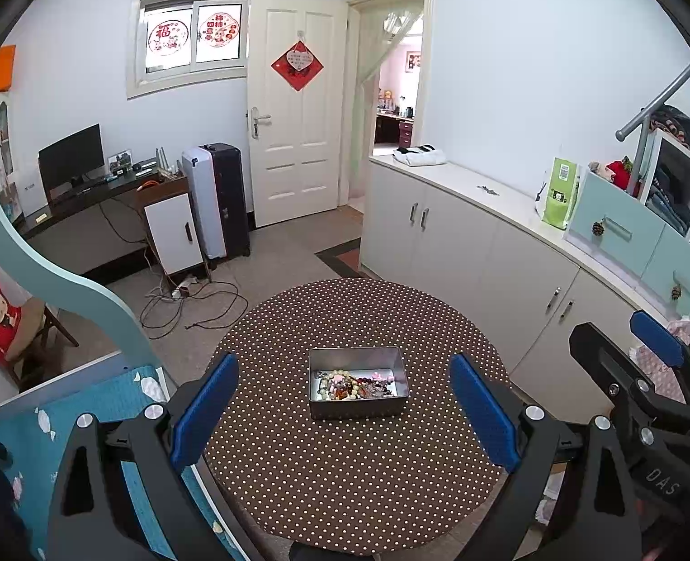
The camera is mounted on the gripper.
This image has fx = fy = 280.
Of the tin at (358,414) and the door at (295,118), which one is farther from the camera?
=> the door
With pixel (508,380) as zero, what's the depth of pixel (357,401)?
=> roughly -9.2 centimetres
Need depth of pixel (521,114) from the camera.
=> roughly 103.0 centimetres
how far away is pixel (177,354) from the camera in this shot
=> roughly 122.1 centimetres
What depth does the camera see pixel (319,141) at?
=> roughly 215.4 centimetres
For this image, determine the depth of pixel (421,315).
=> roughly 59.0 centimetres
